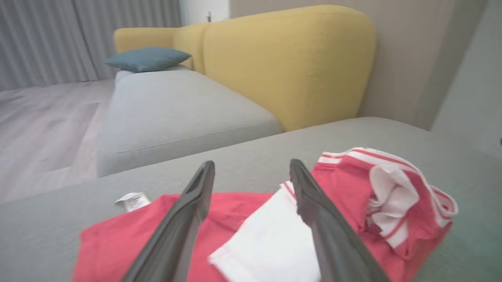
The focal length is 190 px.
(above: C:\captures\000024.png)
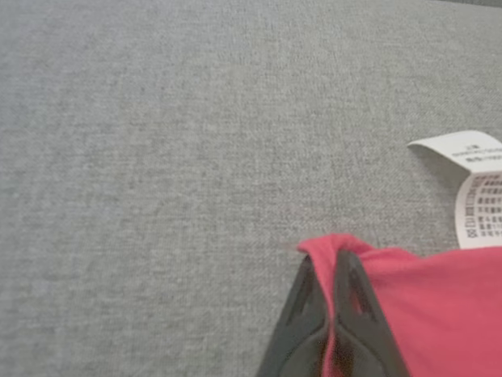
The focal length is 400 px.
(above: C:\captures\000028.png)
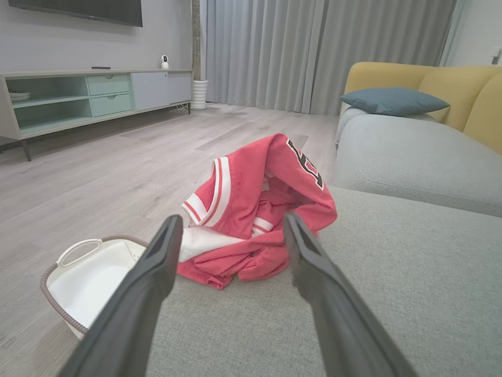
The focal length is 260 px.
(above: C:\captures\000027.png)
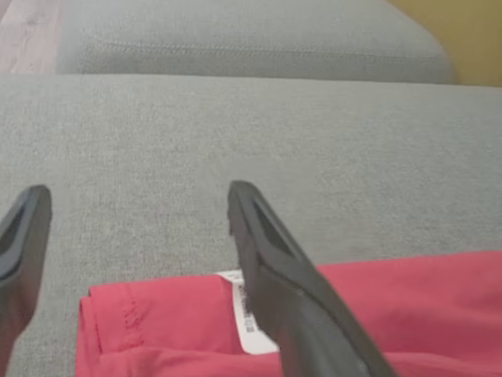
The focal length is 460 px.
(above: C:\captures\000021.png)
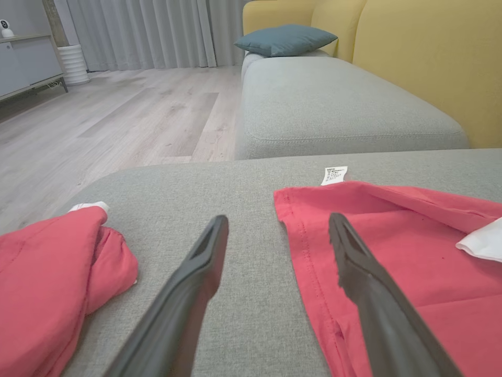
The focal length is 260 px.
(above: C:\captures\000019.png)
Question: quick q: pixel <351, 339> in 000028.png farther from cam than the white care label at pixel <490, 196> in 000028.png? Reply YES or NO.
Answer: NO

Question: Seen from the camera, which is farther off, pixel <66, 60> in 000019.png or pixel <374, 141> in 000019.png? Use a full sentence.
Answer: Of pixel <66, 60> in 000019.png and pixel <374, 141> in 000019.png, the one with the larger depth is pixel <66, 60> in 000019.png.

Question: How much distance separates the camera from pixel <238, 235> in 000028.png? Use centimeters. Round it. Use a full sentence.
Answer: The range from the camera to pixel <238, 235> in 000028.png is 11 cm.

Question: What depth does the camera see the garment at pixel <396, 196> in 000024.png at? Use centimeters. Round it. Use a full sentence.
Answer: The garment at pixel <396, 196> in 000024.png is at a depth of 18 cm.

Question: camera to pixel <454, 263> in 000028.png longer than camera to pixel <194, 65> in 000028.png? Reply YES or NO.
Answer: NO

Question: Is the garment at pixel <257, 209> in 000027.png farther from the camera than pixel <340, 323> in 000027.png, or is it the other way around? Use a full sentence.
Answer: Comparing pixel <340, 323> in 000027.png and the garment at pixel <257, 209> in 000027.png, the more distant object is the garment at pixel <257, 209> in 000027.png.

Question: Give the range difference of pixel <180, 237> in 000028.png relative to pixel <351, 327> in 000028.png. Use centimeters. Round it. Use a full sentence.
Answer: From the camera, pixel <180, 237> in 000028.png is more distant than pixel <351, 327> in 000028.png by 4 cm.

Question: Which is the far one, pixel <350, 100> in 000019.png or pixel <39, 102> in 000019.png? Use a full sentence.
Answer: Comparing how far pixel <350, 100> in 000019.png and pixel <39, 102> in 000019.png are from the camera, the farther is pixel <39, 102> in 000019.png.

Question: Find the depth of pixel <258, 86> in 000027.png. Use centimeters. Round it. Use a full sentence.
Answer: Looking through the camera, pixel <258, 86> in 000027.png is about 387 cm away.

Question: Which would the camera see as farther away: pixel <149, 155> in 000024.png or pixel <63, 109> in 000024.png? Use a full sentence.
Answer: Of pixel <149, 155> in 000024.png and pixel <63, 109> in 000024.png, the one sitting further away is pixel <63, 109> in 000024.png.

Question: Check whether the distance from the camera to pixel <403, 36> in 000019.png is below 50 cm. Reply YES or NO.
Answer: NO

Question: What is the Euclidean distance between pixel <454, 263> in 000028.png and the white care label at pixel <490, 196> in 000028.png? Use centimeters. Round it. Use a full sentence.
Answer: Pixel <454, 263> in 000028.png and the white care label at pixel <490, 196> in 000028.png are 3 cm apart.

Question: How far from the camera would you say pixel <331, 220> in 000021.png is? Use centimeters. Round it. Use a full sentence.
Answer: From the look of it, pixel <331, 220> in 000021.png is 28 cm from the camera.

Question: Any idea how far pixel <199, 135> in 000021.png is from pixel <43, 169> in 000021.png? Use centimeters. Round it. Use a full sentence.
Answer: As the crow flies, pixel <199, 135> in 000021.png to pixel <43, 169> in 000021.png is 12 cm.

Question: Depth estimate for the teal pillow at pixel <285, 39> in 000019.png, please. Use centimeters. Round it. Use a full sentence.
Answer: The depth of the teal pillow at pixel <285, 39> in 000019.png is 150 cm.

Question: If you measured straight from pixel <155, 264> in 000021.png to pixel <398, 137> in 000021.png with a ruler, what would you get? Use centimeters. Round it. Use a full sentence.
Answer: The 3D distance between pixel <155, 264> in 000021.png and pixel <398, 137> in 000021.png comes to 23 cm.

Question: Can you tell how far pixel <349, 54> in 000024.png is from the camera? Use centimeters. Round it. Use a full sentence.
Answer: Relative to the camera, pixel <349, 54> in 000024.png sits at a depth of 59 cm.

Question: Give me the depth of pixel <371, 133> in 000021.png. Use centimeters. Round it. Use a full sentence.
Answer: Pixel <371, 133> in 000021.png sits 37 cm from the camera.

